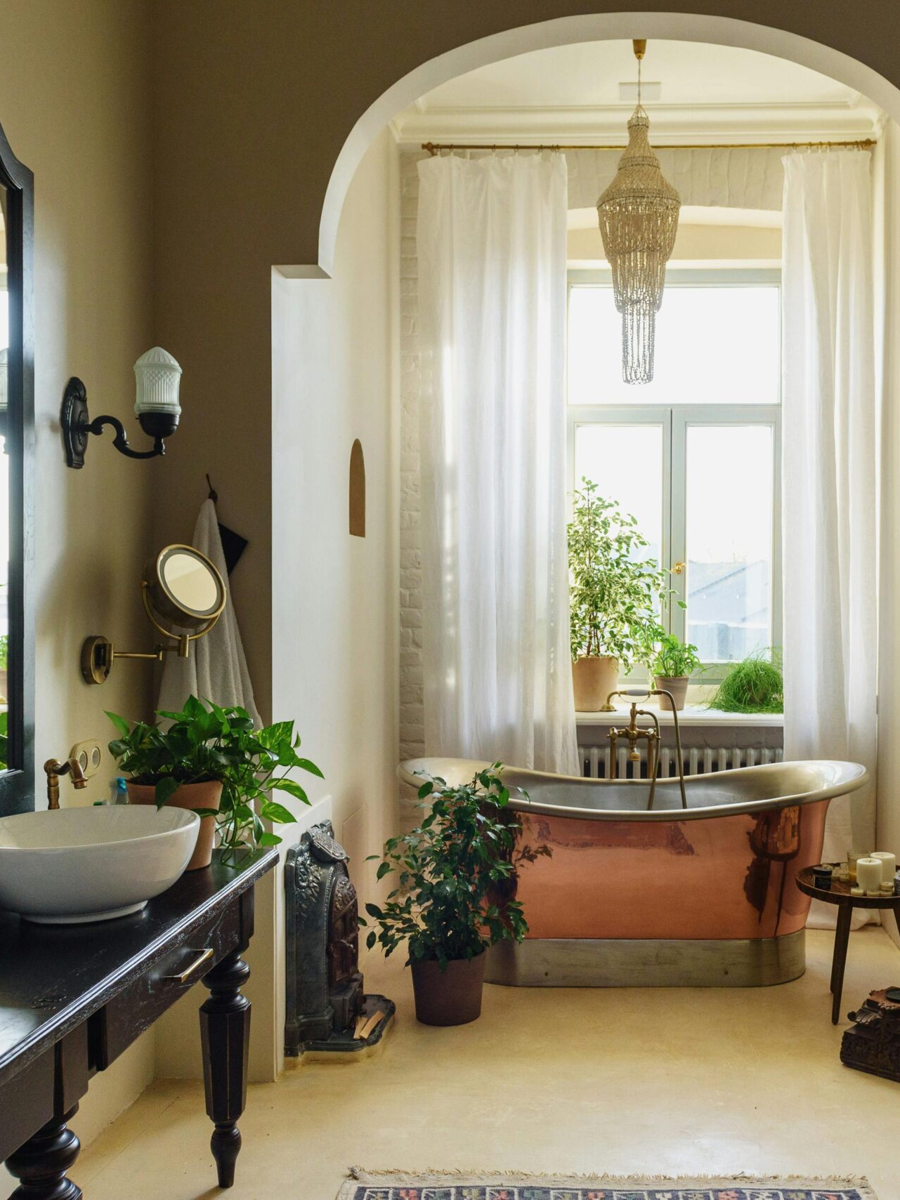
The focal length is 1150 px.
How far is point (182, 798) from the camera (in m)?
2.387
